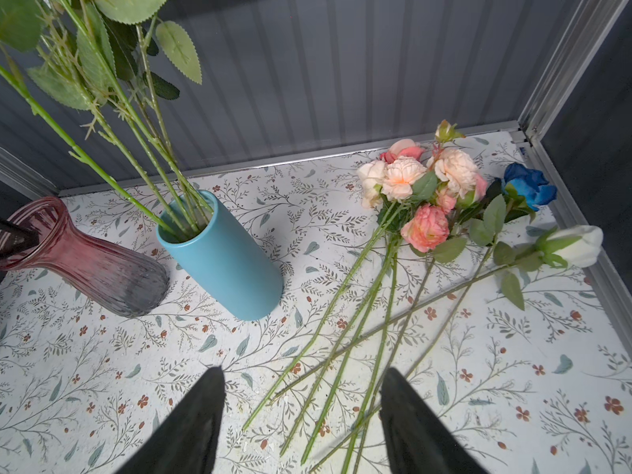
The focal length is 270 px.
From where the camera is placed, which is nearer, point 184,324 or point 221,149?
point 184,324

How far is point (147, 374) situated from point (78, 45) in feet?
1.367

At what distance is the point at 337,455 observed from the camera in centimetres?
33.2

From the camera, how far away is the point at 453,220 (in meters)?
0.435

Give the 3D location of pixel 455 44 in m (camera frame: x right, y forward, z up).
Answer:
(0.219, 0.425, 0.285)

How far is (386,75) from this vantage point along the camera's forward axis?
464mm

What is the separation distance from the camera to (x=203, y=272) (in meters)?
0.286

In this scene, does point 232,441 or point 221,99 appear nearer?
point 232,441

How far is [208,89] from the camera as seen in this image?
1.583ft

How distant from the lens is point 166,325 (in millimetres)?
452

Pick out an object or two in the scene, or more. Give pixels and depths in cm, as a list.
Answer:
- blue vase [224,258]: 29.0 cm

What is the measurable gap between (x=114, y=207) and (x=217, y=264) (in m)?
0.514

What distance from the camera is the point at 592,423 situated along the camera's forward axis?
31.2 centimetres

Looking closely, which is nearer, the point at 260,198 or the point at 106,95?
the point at 106,95

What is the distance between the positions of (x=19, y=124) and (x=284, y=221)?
2.044ft

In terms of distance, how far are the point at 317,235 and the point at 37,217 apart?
399mm

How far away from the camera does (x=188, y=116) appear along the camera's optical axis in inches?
20.78

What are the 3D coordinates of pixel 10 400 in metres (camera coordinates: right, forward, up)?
(-0.520, 0.430, -0.259)
